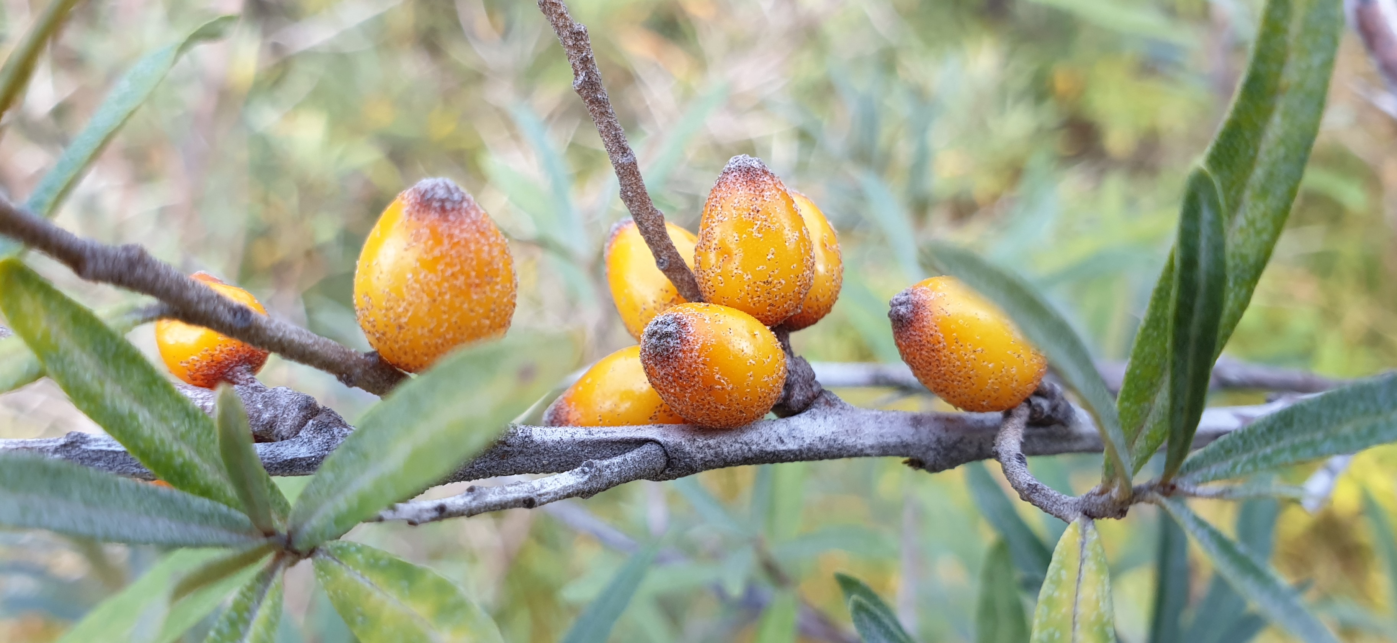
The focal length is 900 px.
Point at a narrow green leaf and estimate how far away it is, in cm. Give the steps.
Pixel: (1194, 313)
Edges: (1172, 476), (1206, 171)
Size in the image = sqrt((1206 - 1172)**2 + (476 - 171)**2) = 307 px
True size ~ 1.3 cm
Depth = focal length * true size / size in the image = 900 * 1.3 / 307 = 3.8 cm
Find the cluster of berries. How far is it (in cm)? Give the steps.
Pixel: (679, 337)
Edges: (162, 323), (1042, 358)
Size in the image = sqrt((1042 - 162)**2 + (358 - 323)**2) = 881 px
True size ~ 4.6 cm
Depth = focal length * true size / size in the image = 900 * 4.6 / 881 = 4.7 cm
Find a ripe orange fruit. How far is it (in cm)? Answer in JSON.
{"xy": [432, 277], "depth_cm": 4.2}
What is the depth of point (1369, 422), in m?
0.040
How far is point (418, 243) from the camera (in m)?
0.043
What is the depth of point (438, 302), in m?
0.042
